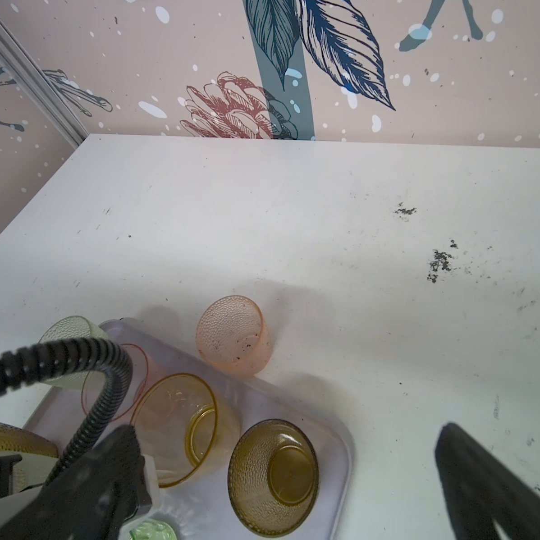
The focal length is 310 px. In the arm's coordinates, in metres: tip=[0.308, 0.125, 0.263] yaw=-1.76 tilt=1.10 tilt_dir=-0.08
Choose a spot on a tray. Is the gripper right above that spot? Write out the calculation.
Tray: at (197, 510)
Where the gripper would land: (341, 477)
Offset right in the picture ≈ -0.146 m
Offset up in the picture ≈ -0.024 m
Picture right, in the arm's axes = (cos(yaw), sin(yaw)) = (cos(-1.76), sin(-1.76)) = (-0.188, -0.982)
Picture up, in the arm's axes = (-sin(yaw), cos(yaw)) = (0.982, -0.188)
Move = offset right × picture right + offset up × picture up = -0.146 × (-0.188, -0.982) + (-0.024) × (0.982, -0.188) = (0.004, 0.148) m
Goal = tip + move = (0.308, 0.125) + (0.004, 0.148) = (0.312, 0.273) m
Length of the move = √(0.004² + 0.148²) = 0.148 m
Lined up (within 0.02 m)? 0.148 ≥ 0.02, so no
